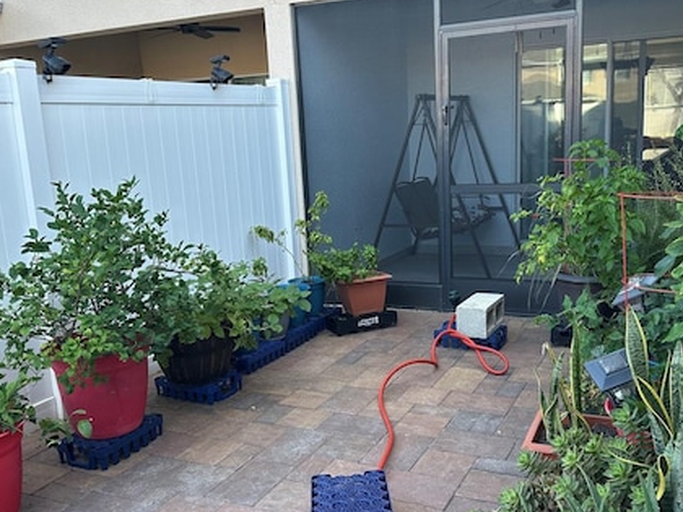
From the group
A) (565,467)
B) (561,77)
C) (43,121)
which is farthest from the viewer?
(561,77)

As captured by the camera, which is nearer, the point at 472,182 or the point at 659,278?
the point at 659,278

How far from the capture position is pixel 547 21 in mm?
4930

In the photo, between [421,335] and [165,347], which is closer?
[165,347]

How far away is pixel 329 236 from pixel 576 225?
2.90 meters

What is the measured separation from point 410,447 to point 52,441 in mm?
1644

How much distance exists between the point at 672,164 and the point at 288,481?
132 inches

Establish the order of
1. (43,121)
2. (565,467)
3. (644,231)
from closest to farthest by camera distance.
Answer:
(565,467), (644,231), (43,121)

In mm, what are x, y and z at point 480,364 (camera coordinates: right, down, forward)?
(900, 707, 4413)

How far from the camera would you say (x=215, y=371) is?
13.4 ft

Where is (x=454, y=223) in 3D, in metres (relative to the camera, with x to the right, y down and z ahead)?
(0.91, -0.26, 5.54)

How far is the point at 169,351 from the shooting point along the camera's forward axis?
3.57 m

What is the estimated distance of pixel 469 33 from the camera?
518cm

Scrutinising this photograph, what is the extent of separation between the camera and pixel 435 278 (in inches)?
226

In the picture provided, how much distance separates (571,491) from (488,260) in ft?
11.8

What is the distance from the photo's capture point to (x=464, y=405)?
381cm

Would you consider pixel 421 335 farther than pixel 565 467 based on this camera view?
Yes

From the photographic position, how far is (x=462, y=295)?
5.61 metres

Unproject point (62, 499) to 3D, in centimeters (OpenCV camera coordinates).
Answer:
(-124, 109, 304)

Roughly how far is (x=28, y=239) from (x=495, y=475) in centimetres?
268

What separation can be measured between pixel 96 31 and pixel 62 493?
4892 mm

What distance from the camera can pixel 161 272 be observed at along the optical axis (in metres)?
3.85

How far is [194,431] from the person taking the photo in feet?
12.1
